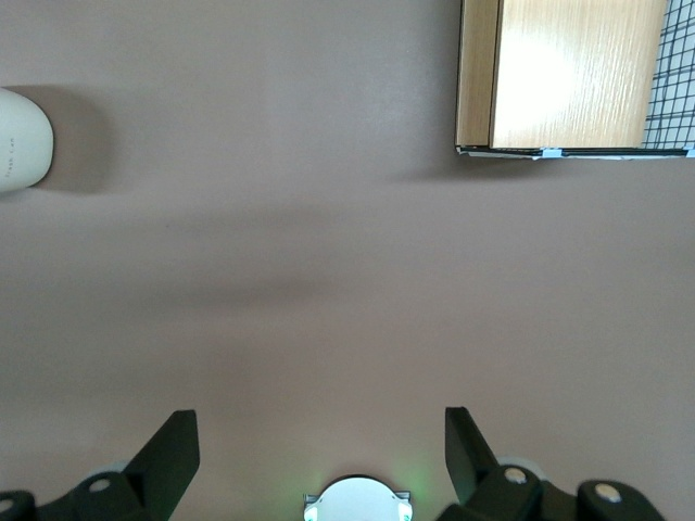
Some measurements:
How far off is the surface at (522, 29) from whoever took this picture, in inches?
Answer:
About 15.7 inches
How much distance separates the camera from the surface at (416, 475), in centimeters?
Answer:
About 71.8 centimeters
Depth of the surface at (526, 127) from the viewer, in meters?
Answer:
About 0.421 meters
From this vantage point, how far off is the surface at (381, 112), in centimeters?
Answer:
About 56.5 centimeters
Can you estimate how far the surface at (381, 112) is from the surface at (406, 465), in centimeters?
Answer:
About 57.2 centimeters
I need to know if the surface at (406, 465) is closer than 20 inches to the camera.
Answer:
No
